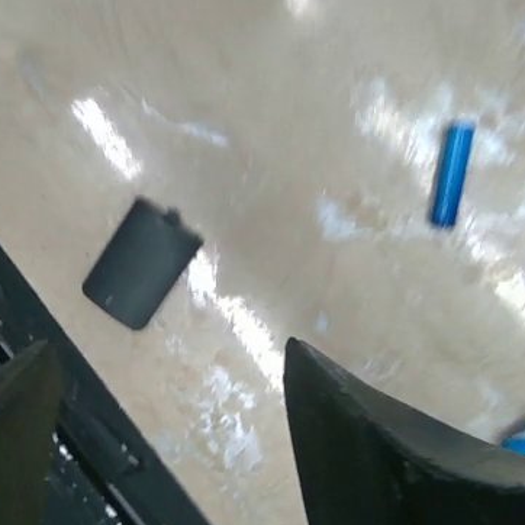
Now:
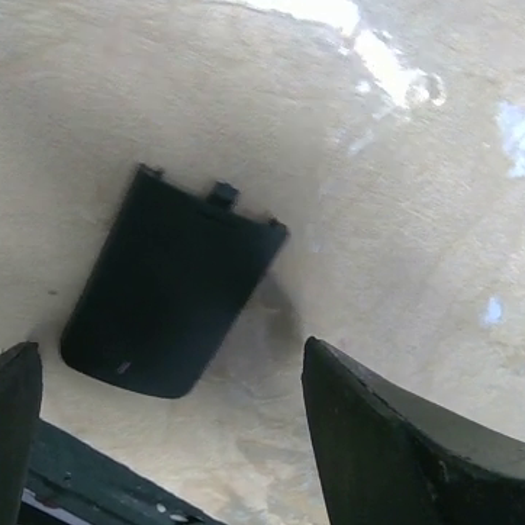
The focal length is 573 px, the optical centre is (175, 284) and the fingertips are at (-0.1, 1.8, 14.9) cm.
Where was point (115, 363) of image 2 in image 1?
[106, 296]
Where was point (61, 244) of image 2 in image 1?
[96, 230]
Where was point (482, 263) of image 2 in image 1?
[312, 288]
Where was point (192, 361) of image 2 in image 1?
[146, 307]
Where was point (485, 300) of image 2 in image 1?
[316, 313]
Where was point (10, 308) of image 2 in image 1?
[66, 259]
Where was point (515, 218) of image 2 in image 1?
[328, 265]
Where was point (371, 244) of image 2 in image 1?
[248, 262]
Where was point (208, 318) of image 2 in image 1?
[157, 281]
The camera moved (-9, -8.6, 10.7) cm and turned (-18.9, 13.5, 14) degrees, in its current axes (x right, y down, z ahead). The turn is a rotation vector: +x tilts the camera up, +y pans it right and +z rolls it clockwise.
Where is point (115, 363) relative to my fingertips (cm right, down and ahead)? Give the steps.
Same point in image 1: (106, 296)
Lens distortion: small
With the camera's turn undone = (106, 296) rotated by (18.9, -13.5, -14) degrees = (-63, 134)
Disparity in y = 134 - 363 = -229 px
Pixels from centre = 134 - 284 = -150 px
Depth = (focal length * move down - pixels from centre * move ahead) / disparity = (573 * (-8.6) - (-150) * 10.7) / (-229) = (-4927.8 - (-1605)) / (-229) = -3322.8 / (-229) = 14.5 cm
Right of the camera = (x - centre x) * depth / focal length = (115 - 175) * 14.5 / 573 = -1.5 cm
Down from the camera = (y - centre y) * depth / focal length = (363 - 284) * 14.5 / 573 = 2.0 cm
Offset = (right, down, depth) - fingertips = (-1.5, 2.0, 14.5) - (-0.1, 1.8, 14.9) = (-1.4, 0.2, -0.4) cm
Would the fingertips close on that exact spot? yes
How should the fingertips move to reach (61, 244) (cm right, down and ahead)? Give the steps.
Same point in image 1: (96, 230)
Lens distortion: small
With the camera's turn undone = (96, 230) rotated by (18.9, -13.5, -14) degrees = (-101, 59)
Disparity in y = 59 - 244 = -185 px
Pixels from centre = 59 - 284 = -225 px
Depth = (focal length * move down - pixels from centre * move ahead) / disparity = (573 * (-8.6) - (-225) * 10.7) / (-185) = (-4927.8 - (-2407.5)) / (-185) = -2520.3 / (-185) = 13.6 cm
Right of the camera = (x - centre x) * depth / focal length = (61 - 175) * 13.6 / 573 = -2.7 cm
Down from the camera = (y - centre y) * depth / focal length = (244 - 284) * 13.6 / 573 = -0.9 cm
Offset = (right, down, depth) - fingertips = (-2.7, -0.9, 13.6) - (-0.1, 1.8, 14.9) = (-2.6, -2.7, -1.3) cm
Would the fingertips close on that exact spot? no
